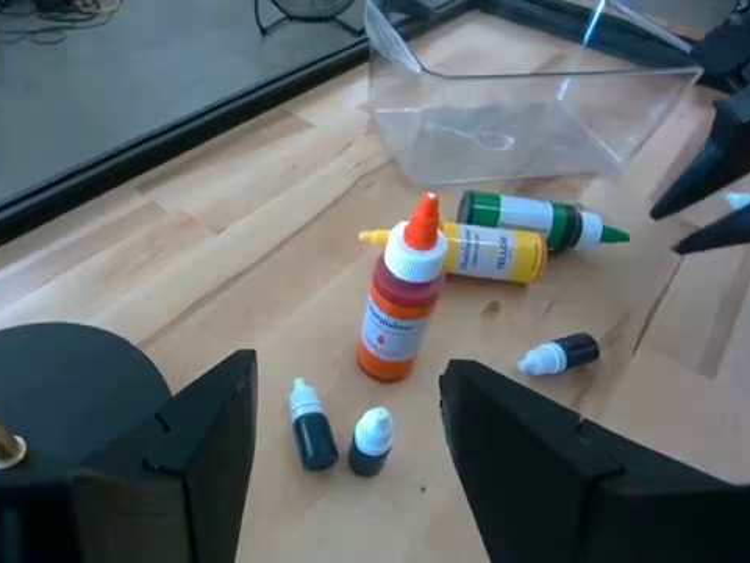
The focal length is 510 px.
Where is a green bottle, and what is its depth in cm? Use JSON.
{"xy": [574, 227], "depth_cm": 37.3}
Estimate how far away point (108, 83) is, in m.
2.199
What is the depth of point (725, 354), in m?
0.344
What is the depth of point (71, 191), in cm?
38.9
